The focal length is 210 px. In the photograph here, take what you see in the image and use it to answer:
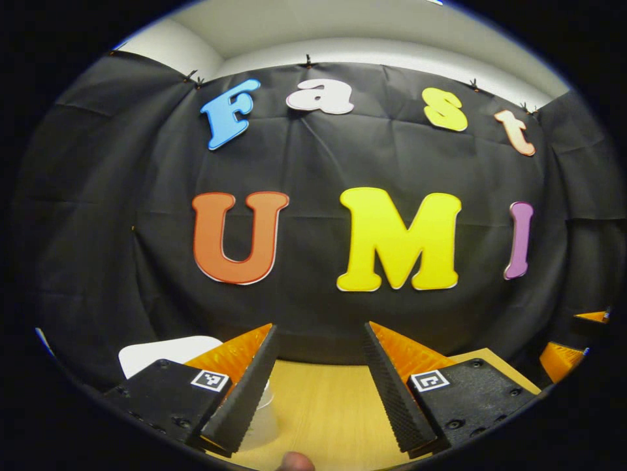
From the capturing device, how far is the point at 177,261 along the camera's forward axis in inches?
22.74

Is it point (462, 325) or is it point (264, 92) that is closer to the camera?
point (462, 325)

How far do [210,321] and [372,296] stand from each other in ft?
1.68

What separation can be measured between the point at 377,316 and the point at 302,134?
2.071 feet

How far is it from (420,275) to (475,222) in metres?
0.25

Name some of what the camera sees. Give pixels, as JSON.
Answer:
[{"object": "wooden desktop", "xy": [321, 412]}]

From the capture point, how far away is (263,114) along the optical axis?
0.59 meters

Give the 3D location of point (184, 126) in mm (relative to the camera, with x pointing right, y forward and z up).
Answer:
(-526, 611, 496)

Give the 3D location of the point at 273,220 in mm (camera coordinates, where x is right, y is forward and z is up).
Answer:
(-108, 553, 47)

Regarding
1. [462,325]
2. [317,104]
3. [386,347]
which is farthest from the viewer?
[317,104]

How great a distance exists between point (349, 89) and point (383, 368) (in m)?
0.80

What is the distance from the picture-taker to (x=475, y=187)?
47.0cm

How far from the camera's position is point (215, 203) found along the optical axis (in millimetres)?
580

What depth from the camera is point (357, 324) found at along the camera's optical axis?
1.669ft

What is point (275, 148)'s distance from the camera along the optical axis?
1.882 feet

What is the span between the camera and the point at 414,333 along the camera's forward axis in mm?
484

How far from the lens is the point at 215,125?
0.60 metres

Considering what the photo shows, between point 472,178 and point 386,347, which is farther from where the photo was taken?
point 472,178
